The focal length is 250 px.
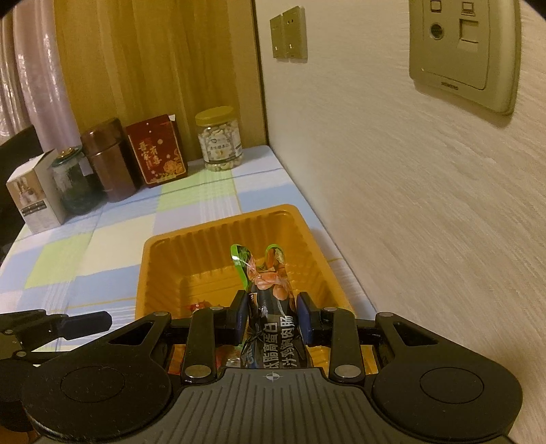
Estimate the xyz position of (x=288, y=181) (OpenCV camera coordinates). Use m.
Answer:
(0.032, -0.112, 0.518)

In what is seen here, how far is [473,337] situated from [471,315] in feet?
0.059

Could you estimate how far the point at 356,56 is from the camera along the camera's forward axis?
0.189 m

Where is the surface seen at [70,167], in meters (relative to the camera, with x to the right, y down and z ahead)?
(-0.488, -0.166, 0.458)

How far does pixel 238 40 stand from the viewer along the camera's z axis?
47.7 cm

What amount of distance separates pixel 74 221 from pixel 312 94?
625mm

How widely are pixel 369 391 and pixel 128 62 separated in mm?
697

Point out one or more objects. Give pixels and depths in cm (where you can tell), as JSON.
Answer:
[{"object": "orange plastic tray", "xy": [218, 229], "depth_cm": 33.2}, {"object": "white carton", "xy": [34, 195]}]

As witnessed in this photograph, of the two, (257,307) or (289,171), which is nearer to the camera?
(257,307)

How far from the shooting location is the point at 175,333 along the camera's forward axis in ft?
0.274

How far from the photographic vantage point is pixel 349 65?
206 mm

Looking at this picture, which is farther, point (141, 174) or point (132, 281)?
point (141, 174)

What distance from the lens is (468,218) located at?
0.128 metres

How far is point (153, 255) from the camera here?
1.003ft

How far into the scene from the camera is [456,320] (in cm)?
14.9

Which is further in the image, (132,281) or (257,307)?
(132,281)

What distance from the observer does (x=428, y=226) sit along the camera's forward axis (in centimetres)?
17.0

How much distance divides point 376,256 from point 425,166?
0.417 feet
